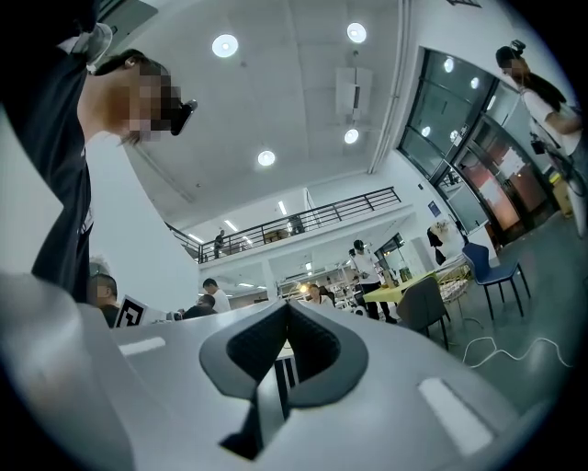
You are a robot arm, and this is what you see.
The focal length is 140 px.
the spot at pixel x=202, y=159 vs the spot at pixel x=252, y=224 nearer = The spot at pixel x=202, y=159
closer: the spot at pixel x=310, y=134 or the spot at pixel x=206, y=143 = The spot at pixel x=206, y=143
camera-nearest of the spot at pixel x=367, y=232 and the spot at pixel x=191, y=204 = The spot at pixel x=367, y=232
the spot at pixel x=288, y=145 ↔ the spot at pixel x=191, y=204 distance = 5.06 m
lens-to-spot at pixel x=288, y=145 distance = 4.72 m
